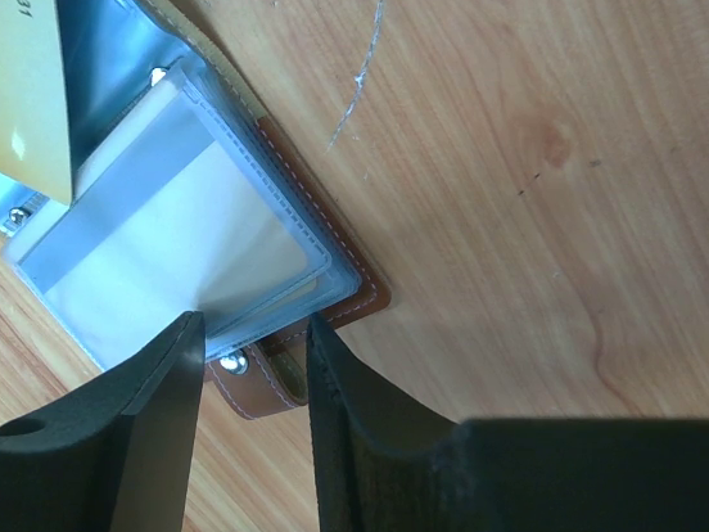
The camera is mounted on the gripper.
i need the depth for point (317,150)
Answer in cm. 13.1 cm
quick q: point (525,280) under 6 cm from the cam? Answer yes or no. no
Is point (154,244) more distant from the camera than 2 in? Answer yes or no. yes
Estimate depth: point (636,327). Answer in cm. 13.7 cm
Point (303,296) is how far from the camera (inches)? 5.4 in
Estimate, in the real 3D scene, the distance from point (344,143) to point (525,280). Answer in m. 0.054 m
